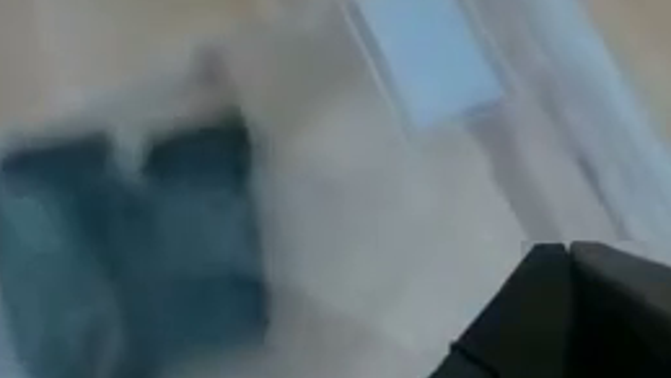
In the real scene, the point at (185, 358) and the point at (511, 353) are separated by 12.7cm, point to point.
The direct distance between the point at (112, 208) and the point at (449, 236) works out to 8.3cm.
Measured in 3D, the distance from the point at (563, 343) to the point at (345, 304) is 11.0cm.
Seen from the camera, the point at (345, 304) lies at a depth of 18.2cm.
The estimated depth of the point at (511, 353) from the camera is 7.3cm.
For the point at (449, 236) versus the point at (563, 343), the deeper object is the point at (449, 236).
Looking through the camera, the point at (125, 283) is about 20.2cm away.
